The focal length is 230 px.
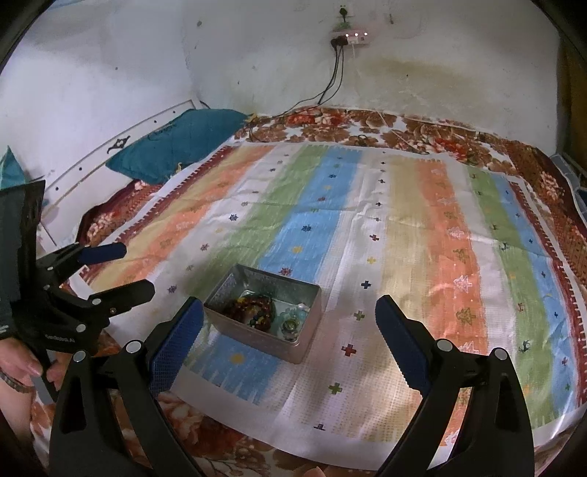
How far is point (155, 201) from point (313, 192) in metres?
0.535

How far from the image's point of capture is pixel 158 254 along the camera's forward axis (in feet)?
1.518

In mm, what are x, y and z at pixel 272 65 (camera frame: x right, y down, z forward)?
(-104, -868, 871)

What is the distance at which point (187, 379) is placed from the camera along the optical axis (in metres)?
0.248

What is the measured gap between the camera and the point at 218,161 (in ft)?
2.702

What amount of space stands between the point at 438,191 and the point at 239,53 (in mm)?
1144

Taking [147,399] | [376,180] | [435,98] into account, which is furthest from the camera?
[435,98]

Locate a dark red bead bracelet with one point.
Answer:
(253, 310)

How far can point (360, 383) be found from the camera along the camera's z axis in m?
0.229

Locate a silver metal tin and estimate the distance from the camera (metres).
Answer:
[257, 336], 0.251 metres

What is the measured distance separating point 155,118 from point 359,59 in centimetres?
105.8

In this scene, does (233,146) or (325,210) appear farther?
(233,146)

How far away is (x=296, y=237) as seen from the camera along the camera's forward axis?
45.9 centimetres

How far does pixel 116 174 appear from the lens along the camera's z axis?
0.766m

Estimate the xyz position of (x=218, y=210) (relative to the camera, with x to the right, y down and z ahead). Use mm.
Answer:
(-193, -77, 563)

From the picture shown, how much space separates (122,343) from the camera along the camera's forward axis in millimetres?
279

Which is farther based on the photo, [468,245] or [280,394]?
[468,245]

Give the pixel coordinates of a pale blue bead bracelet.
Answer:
[292, 321]

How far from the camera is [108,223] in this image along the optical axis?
1.925 ft

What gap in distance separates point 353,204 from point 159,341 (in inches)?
19.42
